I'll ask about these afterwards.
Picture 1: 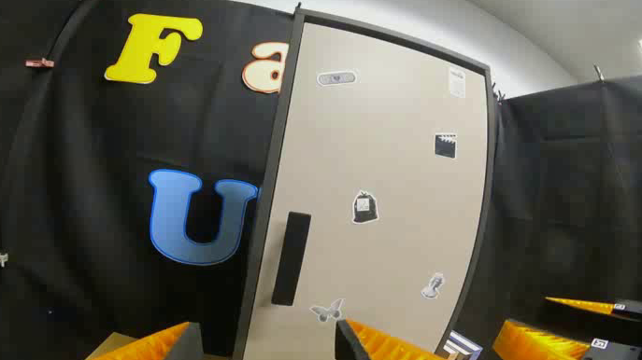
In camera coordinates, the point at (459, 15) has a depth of 131.3 centimeters.
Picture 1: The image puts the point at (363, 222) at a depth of 42.8 centimeters.
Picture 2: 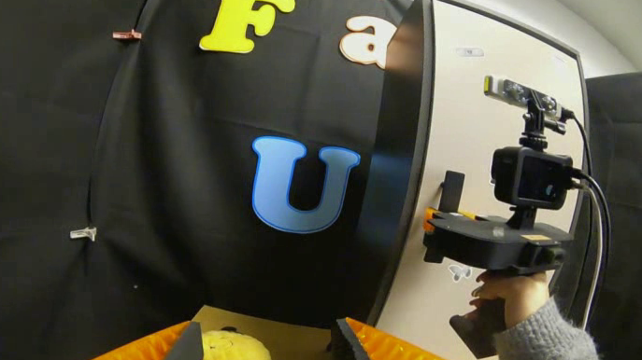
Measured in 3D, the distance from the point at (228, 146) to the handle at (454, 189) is 66.0 centimeters.
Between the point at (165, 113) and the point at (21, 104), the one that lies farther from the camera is the point at (165, 113).
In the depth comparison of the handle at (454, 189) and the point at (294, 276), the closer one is the handle at (454, 189).
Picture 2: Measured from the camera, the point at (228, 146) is 85.3 centimeters away.
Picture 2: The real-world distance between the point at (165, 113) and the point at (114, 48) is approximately 31.5 centimeters.
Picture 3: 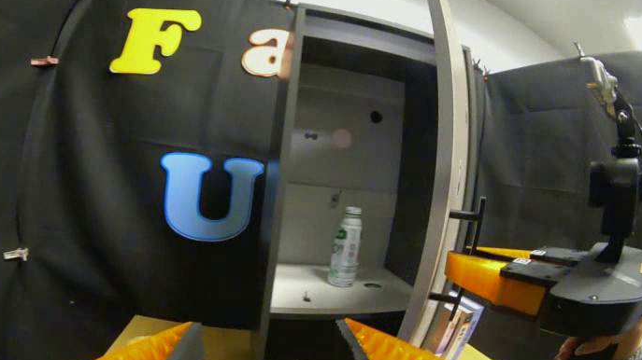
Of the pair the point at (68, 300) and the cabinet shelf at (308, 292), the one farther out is the point at (68, 300).
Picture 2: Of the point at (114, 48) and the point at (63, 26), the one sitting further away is the point at (114, 48).
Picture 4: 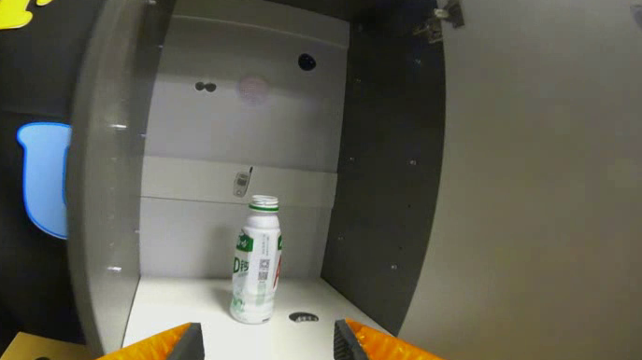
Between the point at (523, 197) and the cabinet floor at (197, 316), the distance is 43.0 centimeters.
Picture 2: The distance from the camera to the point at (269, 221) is 88.0 centimeters.
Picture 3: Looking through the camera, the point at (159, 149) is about 82.7 centimeters away.
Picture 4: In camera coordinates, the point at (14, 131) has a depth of 39.3 centimeters.
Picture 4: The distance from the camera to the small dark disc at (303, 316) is 41.2 centimeters.
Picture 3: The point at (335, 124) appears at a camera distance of 80.8 centimeters.
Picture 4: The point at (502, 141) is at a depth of 25.7 centimeters.
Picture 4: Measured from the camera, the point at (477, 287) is 26.2 centimeters away.
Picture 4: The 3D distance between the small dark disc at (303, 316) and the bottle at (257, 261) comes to 13.7 centimeters.
